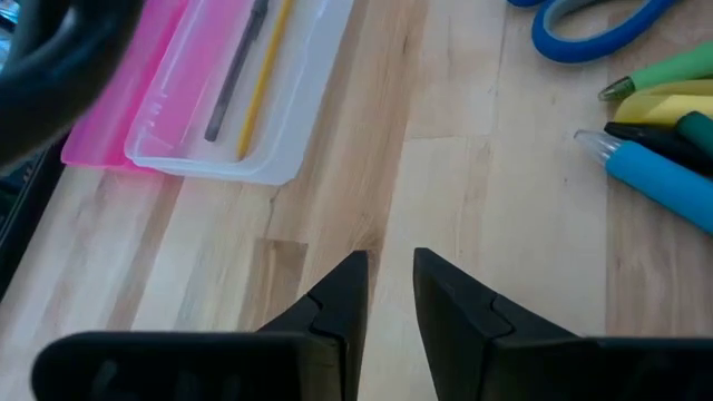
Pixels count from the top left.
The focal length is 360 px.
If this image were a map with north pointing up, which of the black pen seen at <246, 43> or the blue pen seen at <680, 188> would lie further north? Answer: The black pen
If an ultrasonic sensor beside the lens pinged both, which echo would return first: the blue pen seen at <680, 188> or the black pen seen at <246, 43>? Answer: The blue pen
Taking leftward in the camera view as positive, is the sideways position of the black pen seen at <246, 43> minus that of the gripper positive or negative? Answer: Positive
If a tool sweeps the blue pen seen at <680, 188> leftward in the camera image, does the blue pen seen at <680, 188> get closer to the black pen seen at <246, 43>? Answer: Yes
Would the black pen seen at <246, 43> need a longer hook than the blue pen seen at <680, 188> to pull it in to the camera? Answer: Yes
